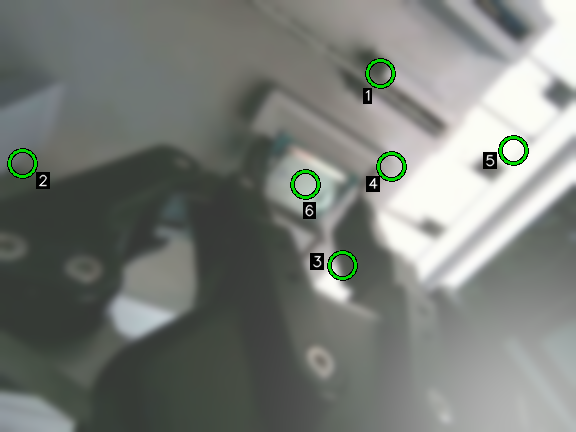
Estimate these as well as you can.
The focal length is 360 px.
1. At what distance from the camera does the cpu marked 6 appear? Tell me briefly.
About 5.8 inches.
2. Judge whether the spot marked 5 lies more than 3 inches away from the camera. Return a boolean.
true
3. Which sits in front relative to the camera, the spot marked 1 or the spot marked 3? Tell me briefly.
The spot marked 1, it seems.
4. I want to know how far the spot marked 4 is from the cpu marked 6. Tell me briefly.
About 1.4 inches apart.
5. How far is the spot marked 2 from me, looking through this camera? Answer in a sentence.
It's 5.9 inches away.
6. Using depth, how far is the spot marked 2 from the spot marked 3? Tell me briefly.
About 5.6 inches apart.
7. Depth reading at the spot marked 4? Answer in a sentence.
The depth is 5.8 inches.
